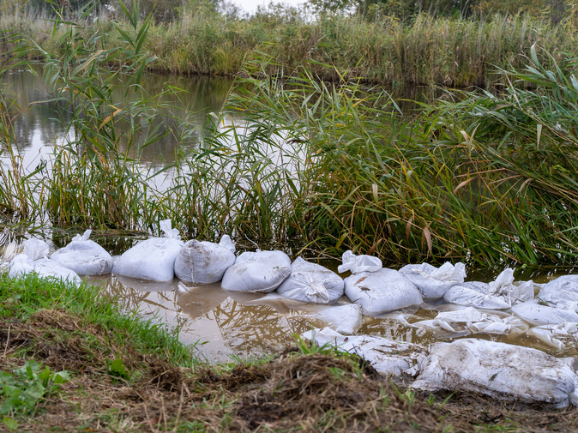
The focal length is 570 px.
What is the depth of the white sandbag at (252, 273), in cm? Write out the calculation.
Endpoints: (225, 271), (291, 272)
Real size ≈ 35.4 cm
Size in pixels = sqrt((291 - 225)^2 + (272 - 271)^2) = 66 px
Depth = focal length * real size / size in pixels = 570 * 35.4 / 66 = 305.7 cm
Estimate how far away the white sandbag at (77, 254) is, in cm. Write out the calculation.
Endpoints: (50, 259), (91, 229)
Real size ≈ 29.3 cm
Size in pixels = sqrt((91 - 50)^2 + (259 - 229)^2) = 51 px
Depth = focal length * real size / size in pixels = 570 * 29.3 / 51 = 327.5 cm
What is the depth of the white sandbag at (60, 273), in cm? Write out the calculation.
Endpoints: (34, 267), (81, 279)
Real size ≈ 25.7 cm
Size in pixels = sqrt((81 - 34)^2 + (279 - 267)^2) = 49 px
Depth = focal length * real size / size in pixels = 570 * 25.7 / 49 = 299.0 cm
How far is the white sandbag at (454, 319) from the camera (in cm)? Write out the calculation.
Endpoints: (413, 327), (486, 314)
Real size ≈ 35.0 cm
Size in pixels = sqrt((486 - 413)^2 + (327 - 314)^2) = 74 px
Depth = focal length * real size / size in pixels = 570 * 35.0 / 74 = 269.6 cm
